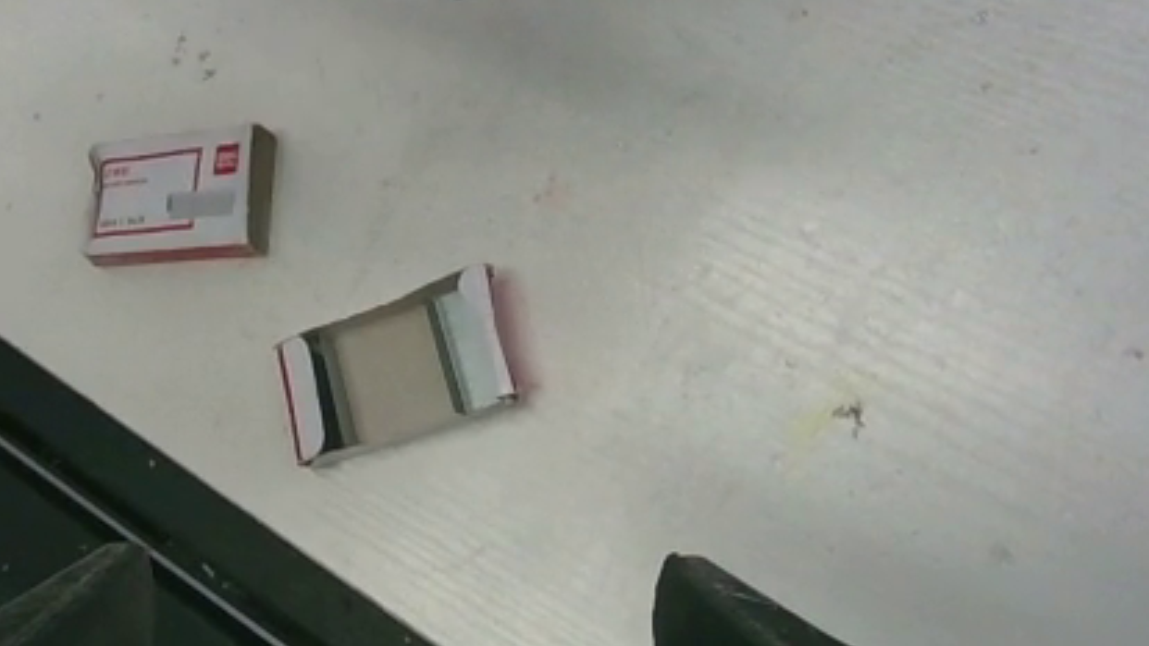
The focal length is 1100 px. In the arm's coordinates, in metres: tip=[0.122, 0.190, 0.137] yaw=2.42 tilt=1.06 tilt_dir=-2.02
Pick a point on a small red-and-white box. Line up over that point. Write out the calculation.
Small red-and-white box: pixel (179, 198)
Where the gripper would land: (653, 572)
Offset right in the image: about -0.145 m
Offset up in the image: about 0.116 m
Image right, in the arm's axes = (cos(yaw), sin(yaw)) = (cos(2.42), sin(2.42)) = (-0.751, 0.661)
Image up, in the arm's axes = (-sin(yaw), cos(yaw)) = (-0.661, -0.751)
Move = offset right * image right + offset up * image up = -0.145 * (-0.751, 0.661) + 0.116 * (-0.661, -0.751) = (0.032, -0.183) m
Target = tip + move = (0.122, 0.190) + (0.032, -0.183) = (0.154, 0.007) m
Distance to move = sqrt(0.032^2 + (-0.183)^2) = 0.186 m
Lined up before the move (within 0.02 m)? 0.186 >= 0.02, so no
